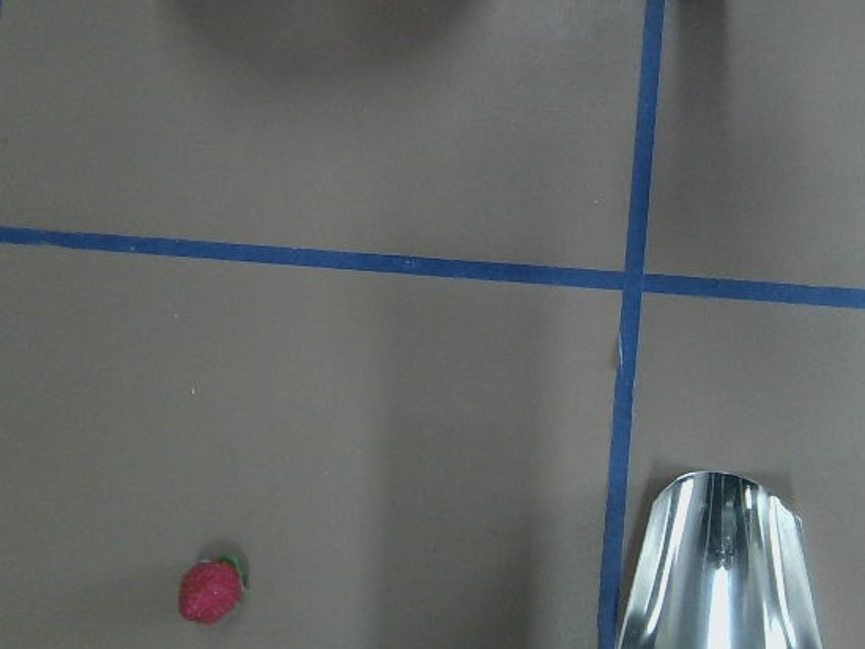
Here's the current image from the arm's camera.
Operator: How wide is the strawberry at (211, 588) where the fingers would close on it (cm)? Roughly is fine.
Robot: About 3 centimetres.
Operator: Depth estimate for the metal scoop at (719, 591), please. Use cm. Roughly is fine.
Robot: The depth is 35 centimetres.
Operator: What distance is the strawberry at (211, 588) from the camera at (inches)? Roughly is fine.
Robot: It's about 15 inches away.
